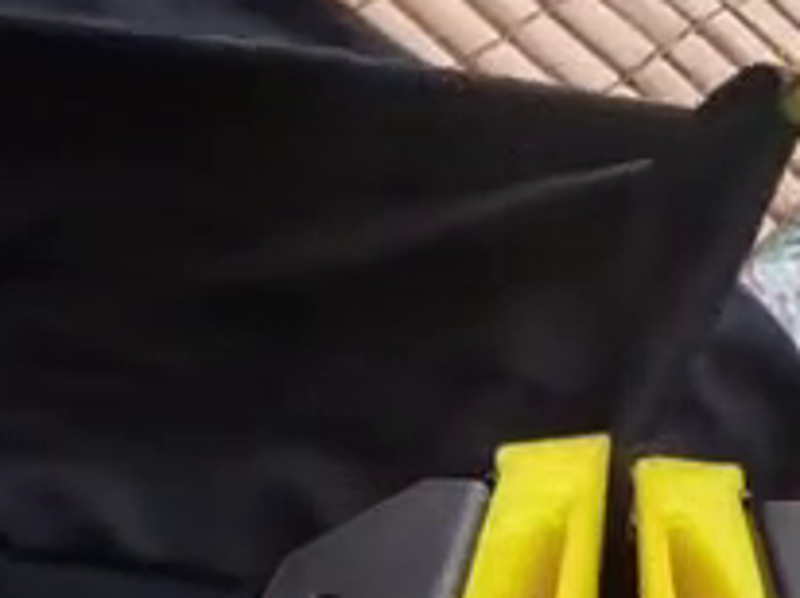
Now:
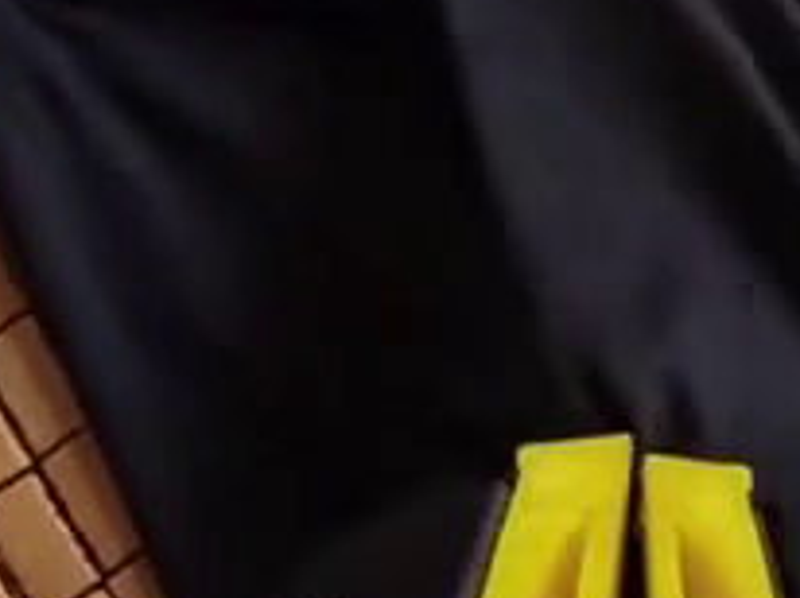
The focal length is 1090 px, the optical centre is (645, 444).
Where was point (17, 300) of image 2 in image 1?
out of view
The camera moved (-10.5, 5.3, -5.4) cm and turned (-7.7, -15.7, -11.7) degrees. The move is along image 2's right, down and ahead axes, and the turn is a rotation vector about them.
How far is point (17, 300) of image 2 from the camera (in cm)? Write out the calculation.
In image 1: out of view, so can't triangulate
Depth by eye ≈ 29.7 cm
